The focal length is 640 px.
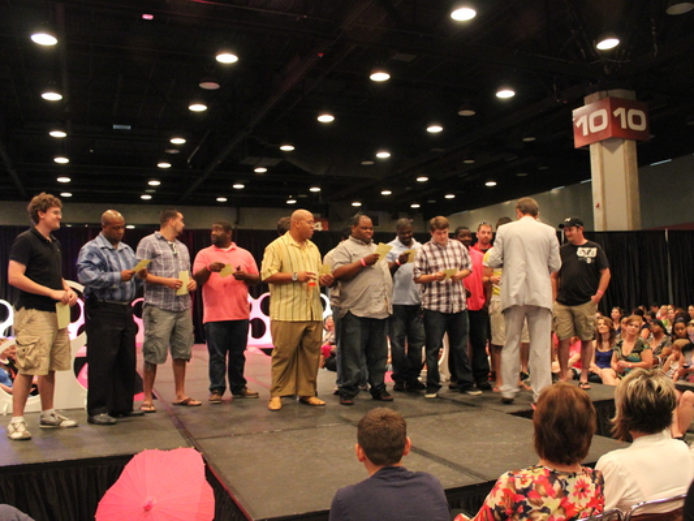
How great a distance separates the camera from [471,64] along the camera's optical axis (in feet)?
31.3

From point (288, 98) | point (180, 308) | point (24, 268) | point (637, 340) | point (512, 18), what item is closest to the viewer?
point (24, 268)

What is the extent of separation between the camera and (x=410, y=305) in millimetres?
5097

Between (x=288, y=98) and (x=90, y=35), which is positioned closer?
(x=90, y=35)

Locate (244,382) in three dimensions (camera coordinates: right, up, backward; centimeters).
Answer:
(-82, -97, -512)

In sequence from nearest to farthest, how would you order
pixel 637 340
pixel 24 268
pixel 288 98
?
pixel 24 268
pixel 637 340
pixel 288 98

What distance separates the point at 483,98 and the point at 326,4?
427 cm

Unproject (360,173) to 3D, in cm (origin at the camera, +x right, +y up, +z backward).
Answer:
(31, 203, -1508)

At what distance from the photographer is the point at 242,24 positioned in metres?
7.19

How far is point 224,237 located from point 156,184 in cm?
1240

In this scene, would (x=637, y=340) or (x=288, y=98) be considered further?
(x=288, y=98)

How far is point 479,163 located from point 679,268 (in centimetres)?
516

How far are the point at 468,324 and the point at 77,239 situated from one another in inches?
276

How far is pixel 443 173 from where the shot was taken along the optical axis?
52.0 feet

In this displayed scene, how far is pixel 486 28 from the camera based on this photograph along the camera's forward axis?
842cm

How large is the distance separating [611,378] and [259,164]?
9.63 metres

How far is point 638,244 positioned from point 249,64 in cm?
644

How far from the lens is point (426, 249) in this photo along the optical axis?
4.88 metres

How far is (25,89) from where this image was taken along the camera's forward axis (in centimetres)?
1040

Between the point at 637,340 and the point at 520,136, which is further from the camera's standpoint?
the point at 520,136

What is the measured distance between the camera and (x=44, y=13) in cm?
754

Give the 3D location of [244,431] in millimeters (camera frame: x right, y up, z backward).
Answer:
(-608, -1013, -3806)

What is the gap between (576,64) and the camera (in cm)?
878
